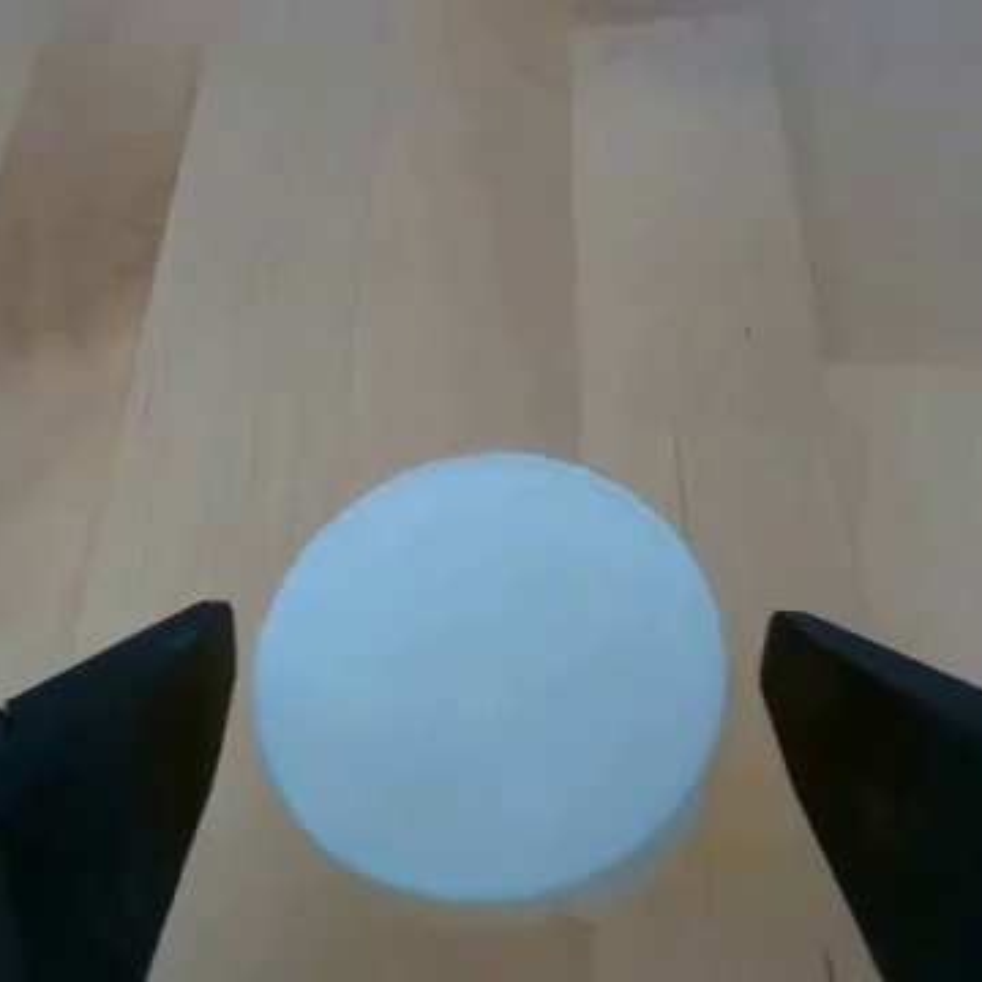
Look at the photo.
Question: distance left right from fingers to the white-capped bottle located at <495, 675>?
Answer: left 0.4 centimeters

